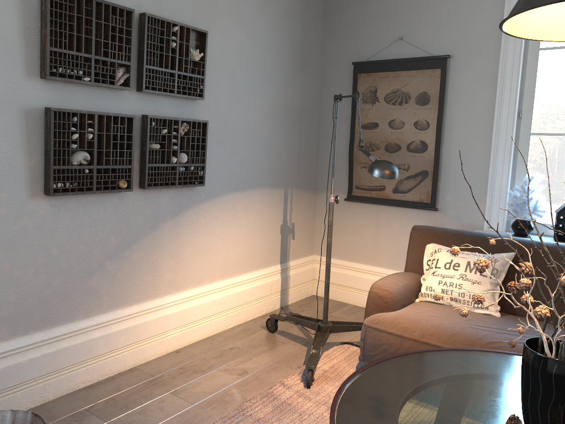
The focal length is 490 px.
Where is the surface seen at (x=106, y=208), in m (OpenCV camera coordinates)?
(-0.95, 0.00, 2.63)

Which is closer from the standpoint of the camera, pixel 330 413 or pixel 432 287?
pixel 330 413

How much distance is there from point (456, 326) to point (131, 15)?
7.60 ft

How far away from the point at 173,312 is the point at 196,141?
42.3 inches

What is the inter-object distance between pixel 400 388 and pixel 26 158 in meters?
1.89

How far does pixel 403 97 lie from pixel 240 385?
240 centimetres

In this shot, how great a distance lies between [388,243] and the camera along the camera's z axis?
156 inches

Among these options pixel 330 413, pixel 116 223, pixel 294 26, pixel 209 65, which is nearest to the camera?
pixel 330 413

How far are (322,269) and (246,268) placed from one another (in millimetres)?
910

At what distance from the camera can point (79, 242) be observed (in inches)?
99.3

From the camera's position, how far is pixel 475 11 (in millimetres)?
3431

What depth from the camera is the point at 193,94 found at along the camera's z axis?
298cm

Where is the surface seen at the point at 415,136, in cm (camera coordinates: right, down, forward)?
(101, -55, 371)

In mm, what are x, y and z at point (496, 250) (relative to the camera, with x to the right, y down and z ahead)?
(1266, 245, 2889)

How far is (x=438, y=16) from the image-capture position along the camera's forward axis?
141 inches

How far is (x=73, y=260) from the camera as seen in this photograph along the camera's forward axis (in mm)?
2510

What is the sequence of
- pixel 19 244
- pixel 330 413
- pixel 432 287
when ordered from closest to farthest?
pixel 330 413 → pixel 19 244 → pixel 432 287

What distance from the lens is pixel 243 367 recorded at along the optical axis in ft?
9.50

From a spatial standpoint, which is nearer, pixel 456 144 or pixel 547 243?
pixel 547 243

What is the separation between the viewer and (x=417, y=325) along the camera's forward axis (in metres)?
2.53

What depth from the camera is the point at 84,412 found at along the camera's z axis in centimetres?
235

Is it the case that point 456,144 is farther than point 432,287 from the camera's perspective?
Yes

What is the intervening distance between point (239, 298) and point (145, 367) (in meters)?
0.90
